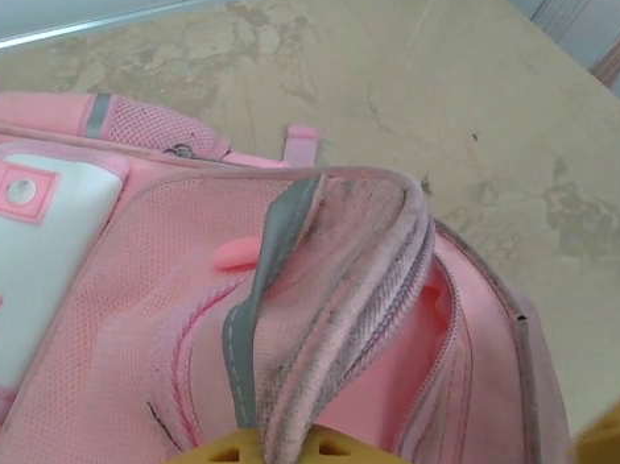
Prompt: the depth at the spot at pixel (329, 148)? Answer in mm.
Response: 447

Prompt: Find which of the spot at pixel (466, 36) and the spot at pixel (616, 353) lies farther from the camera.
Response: spot at pixel (466, 36)

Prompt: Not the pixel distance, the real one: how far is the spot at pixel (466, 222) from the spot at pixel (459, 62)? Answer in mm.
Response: 212

